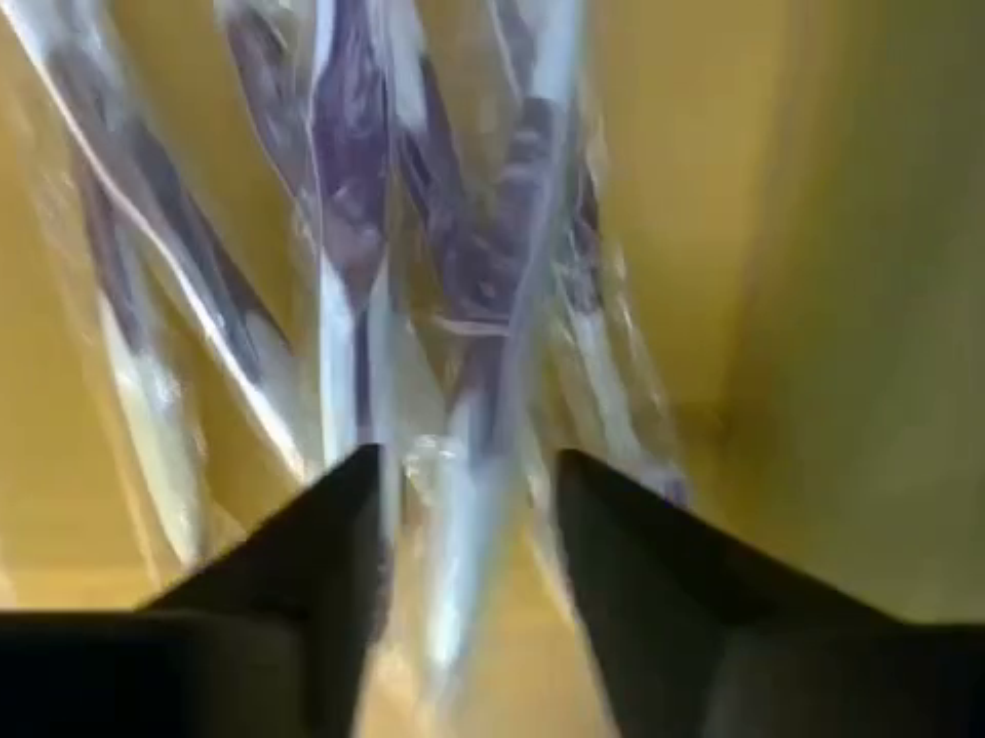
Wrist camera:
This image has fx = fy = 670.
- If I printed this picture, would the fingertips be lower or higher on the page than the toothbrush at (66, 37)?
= lower
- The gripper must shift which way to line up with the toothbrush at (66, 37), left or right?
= left
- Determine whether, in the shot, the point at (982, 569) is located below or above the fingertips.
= below
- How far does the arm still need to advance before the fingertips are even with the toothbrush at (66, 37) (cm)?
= 4
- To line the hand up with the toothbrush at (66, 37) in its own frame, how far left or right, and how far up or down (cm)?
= 7 to the left, then 7 up
